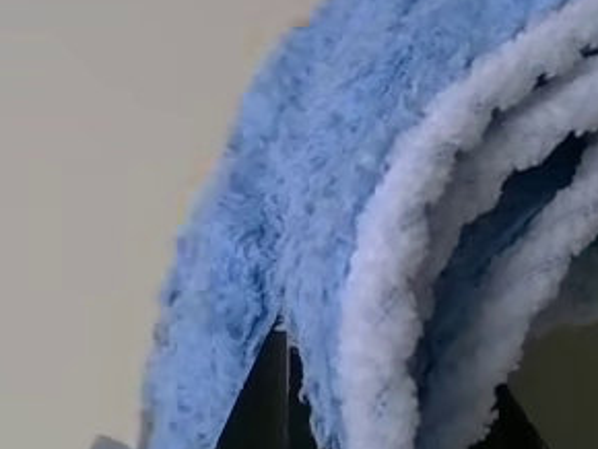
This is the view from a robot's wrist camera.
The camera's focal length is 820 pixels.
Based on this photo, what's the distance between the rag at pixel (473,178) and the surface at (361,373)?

2.2 centimeters

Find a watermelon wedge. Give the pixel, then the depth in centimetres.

I can't see the watermelon wedge here.

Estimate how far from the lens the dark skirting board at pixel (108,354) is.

I'd need a view that shows the dark skirting board, and this one doesn't.

